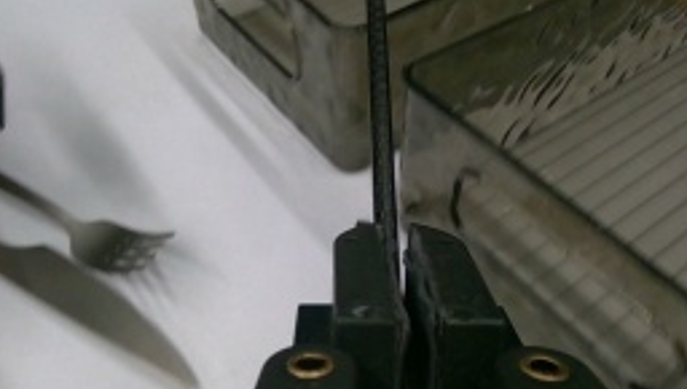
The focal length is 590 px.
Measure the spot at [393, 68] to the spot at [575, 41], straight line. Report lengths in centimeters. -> 8.4 centimeters
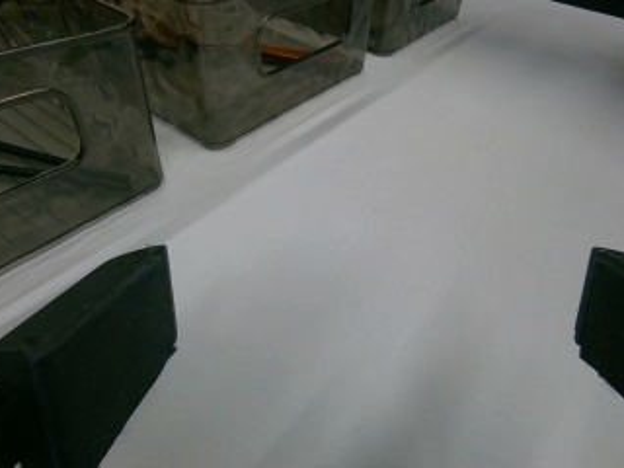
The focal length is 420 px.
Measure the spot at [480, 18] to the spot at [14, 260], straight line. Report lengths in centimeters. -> 43.8 centimeters
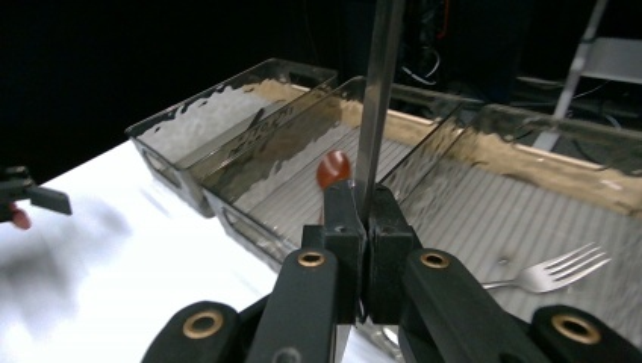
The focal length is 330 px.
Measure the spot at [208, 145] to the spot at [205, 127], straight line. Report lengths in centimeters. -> 2.8 centimeters
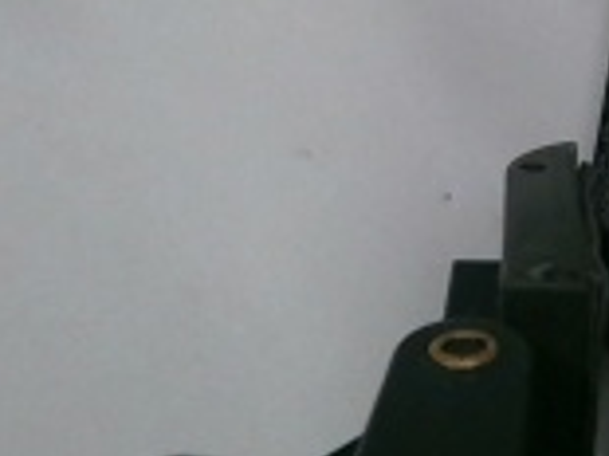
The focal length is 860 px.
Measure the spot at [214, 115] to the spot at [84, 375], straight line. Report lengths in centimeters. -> 4.0 centimeters
